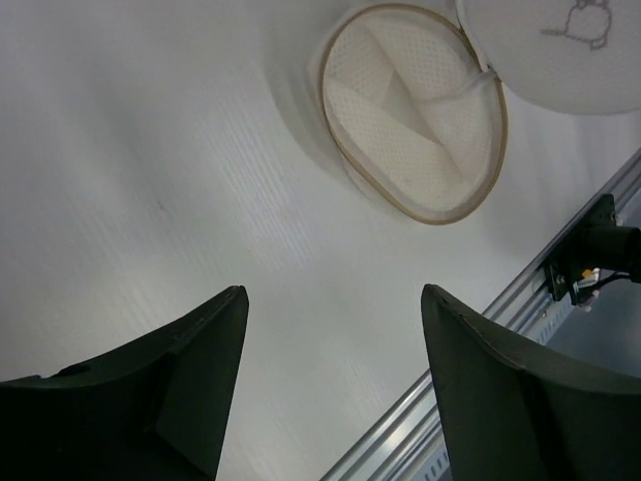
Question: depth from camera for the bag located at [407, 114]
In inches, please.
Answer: Around 14.0in

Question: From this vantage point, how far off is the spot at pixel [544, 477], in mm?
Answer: Around 66mm

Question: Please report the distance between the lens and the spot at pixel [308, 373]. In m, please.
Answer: Around 0.331m

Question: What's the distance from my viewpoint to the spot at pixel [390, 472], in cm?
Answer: Around 40.3cm

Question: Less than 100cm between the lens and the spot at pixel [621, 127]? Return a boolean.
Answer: True

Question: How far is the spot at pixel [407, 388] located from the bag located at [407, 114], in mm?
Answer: Around 266mm

